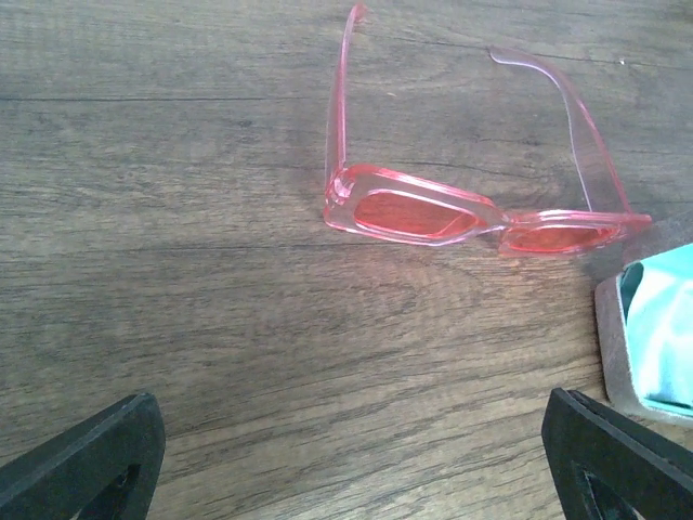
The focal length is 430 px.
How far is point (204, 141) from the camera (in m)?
0.18
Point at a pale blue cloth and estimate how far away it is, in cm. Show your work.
Pixel: (661, 313)
Edge pixels: (659, 255), (659, 407)
Size in the image = 407 − 255 = 152 px
True size ≈ 7.0 cm
Depth = focal length × true size / size in the image = 430 × 7.0 / 152 = 19.8 cm
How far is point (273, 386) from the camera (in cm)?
15.2
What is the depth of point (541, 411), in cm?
18.3
